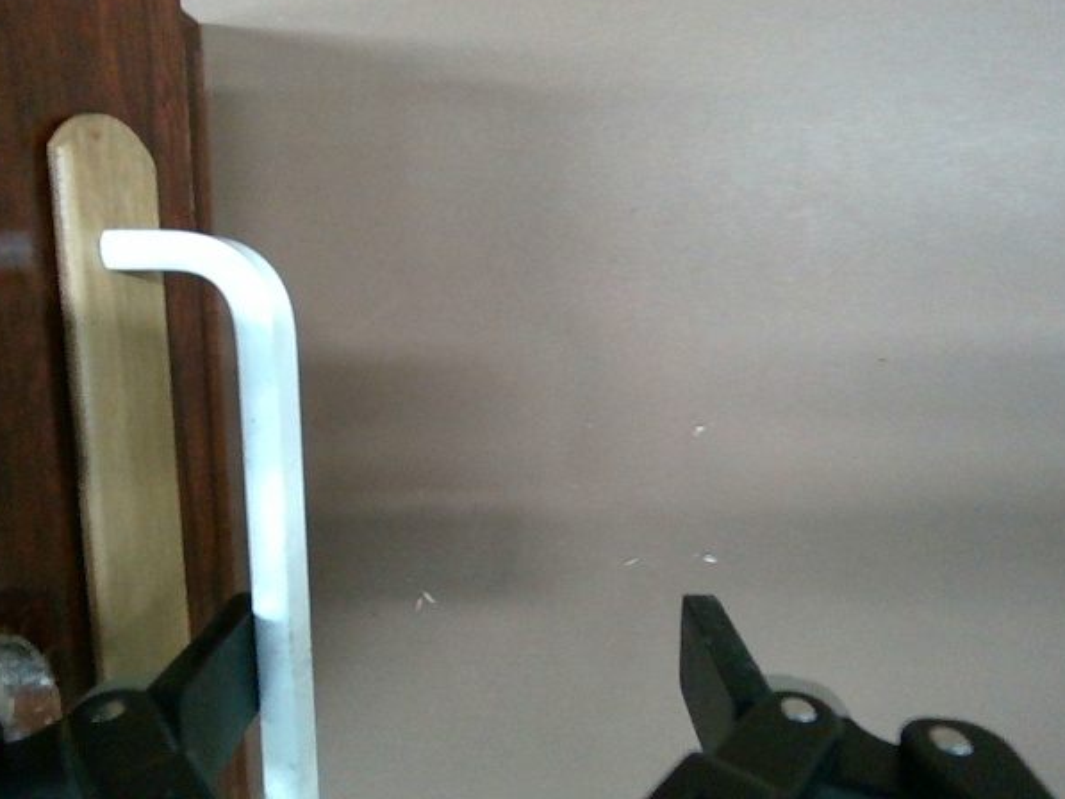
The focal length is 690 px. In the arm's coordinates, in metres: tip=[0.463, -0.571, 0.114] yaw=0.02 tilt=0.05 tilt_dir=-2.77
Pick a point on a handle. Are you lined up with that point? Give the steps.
Handle: pixel (250, 282)
Spot straight below the gripper: (513, 498)
Gap right in the picture ~ -0.036 m
Gap up in the picture ~ 0.084 m
Picture right, in the arm's axes = (cos(yaw), sin(yaw)) = (cos(0.02), sin(0.02)) = (1.000, 0.020)
Picture up, in the arm's axes = (-sin(yaw), cos(yaw)) = (-0.020, 1.000)
Move = gap right * picture right + gap up * picture up = -0.036 * (1.000, 0.020) + 0.084 * (-0.020, 1.000) = (-0.038, 0.083) m
Goal = tip + move = (0.463, -0.571) + (-0.038, 0.083) = (0.425, -0.488) m
Distance to move = sqrt((-0.038)**2 + 0.083**2) = 0.091 m
Lined up (within 0.02 m)? 0.091 >= 0.02, so no
